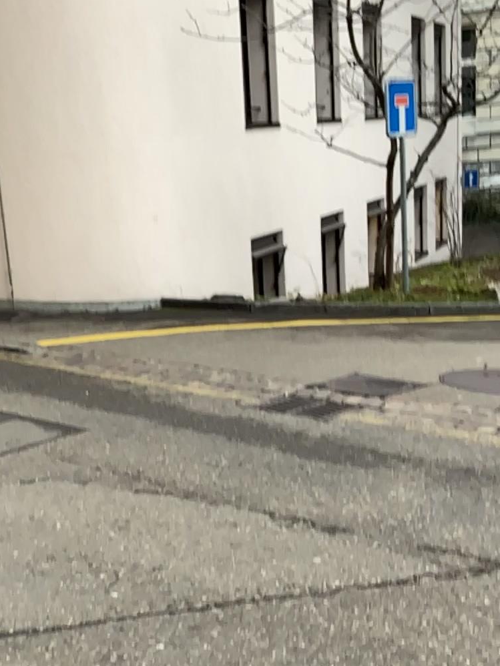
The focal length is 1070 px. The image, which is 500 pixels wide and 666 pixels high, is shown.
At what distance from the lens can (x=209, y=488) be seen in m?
4.54

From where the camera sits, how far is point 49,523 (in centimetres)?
415

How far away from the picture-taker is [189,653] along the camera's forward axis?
3.10 metres

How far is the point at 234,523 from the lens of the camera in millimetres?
4147

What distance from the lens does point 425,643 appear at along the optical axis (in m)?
3.17

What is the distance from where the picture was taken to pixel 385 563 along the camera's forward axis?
377 cm

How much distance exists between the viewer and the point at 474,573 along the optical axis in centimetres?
368

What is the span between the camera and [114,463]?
4.86m
